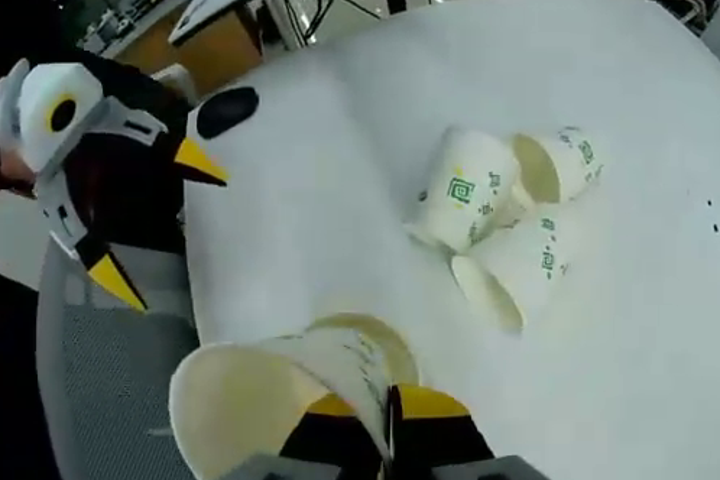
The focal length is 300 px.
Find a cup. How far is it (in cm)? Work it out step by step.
Pixel: (476, 168)
Edge pixels: (429, 178), (501, 206)
Size in pixels = √((501 - 429)² + (206 - 178)²) = 77 px
Physical size ≈ 5.7 cm
Distance = focal length × physical size / size in pixels = 300 × 5.7 / 77 = 22.2 cm
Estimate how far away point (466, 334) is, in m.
0.226
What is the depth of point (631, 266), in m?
0.217
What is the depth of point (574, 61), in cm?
31.3
